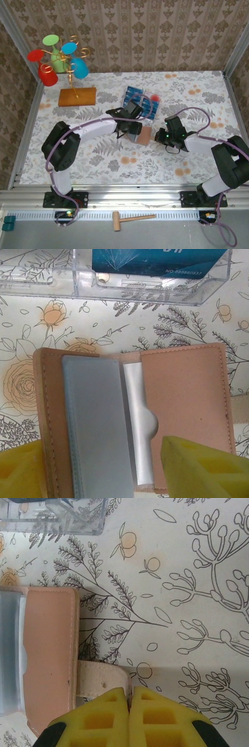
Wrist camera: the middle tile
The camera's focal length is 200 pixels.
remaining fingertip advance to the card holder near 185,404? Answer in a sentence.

Looking down the gripper's axis, the fingertips are behind the card holder near 185,404 by 52 millimetres.

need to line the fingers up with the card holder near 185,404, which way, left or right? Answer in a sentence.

Measured against the claw, the card holder near 185,404 lies right.

